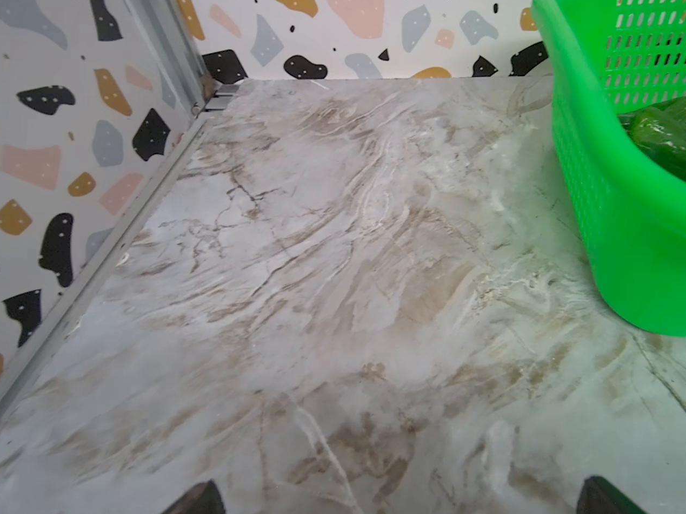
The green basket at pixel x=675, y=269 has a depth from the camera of 128 mm.
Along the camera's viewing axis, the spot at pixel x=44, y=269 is 342 mm out.
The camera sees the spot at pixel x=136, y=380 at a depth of 218 mm.
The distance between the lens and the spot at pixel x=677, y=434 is 135 mm.
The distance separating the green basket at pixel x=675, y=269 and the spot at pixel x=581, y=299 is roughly 63 mm.
